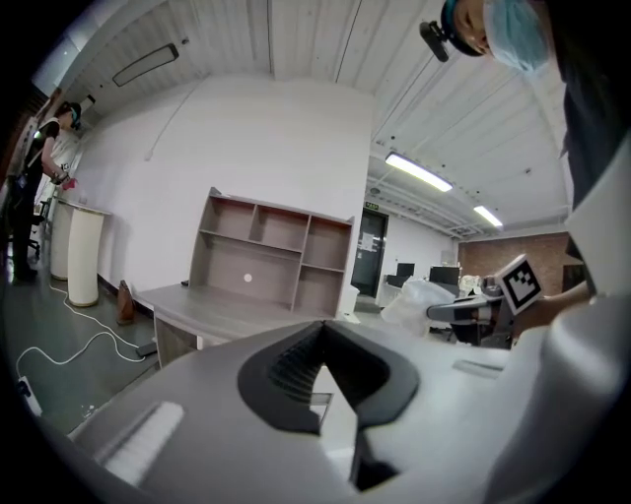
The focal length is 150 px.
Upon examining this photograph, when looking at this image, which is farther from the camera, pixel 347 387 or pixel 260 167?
pixel 260 167

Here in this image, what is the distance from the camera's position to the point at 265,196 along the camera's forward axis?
35.35 inches

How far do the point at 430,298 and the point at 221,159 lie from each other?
132.9cm

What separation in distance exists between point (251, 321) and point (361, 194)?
3.294 feet

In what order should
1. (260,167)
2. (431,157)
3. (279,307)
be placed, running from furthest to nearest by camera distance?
(431,157) → (260,167) → (279,307)

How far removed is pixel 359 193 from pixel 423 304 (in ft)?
3.027

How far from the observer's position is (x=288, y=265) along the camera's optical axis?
35.00 inches

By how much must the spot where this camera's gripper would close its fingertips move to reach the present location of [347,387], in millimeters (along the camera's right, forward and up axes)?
(11, -37, -33)

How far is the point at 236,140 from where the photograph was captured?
2.905 ft

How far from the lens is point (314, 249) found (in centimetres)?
91.9

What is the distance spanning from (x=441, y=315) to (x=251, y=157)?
1.237 meters

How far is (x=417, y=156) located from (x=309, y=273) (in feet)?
8.107

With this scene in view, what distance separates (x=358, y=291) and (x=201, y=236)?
4.364 feet

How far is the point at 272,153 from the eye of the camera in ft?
3.011

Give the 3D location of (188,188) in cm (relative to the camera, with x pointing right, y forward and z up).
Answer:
(-92.1, 82.3, 44.7)

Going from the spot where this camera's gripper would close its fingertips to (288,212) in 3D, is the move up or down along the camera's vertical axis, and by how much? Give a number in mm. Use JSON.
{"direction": "up", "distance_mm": 273}

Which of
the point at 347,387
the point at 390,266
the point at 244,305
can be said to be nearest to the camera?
the point at 347,387

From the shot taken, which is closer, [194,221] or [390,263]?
[194,221]

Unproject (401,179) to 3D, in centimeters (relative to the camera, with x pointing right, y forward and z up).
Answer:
(164.9, 251.5, 138.9)

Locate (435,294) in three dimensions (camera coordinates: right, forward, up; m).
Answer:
(0.213, 0.221, -0.080)

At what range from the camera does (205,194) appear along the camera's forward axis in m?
0.841

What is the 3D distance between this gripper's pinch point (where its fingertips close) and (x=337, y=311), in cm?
75.4

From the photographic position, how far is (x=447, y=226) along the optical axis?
373.1 centimetres

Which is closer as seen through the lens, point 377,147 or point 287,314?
point 287,314

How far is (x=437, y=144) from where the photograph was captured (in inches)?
57.33

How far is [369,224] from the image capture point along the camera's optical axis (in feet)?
12.396

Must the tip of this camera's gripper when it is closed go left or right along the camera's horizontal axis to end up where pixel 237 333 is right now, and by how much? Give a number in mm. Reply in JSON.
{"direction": "left", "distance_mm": 281}
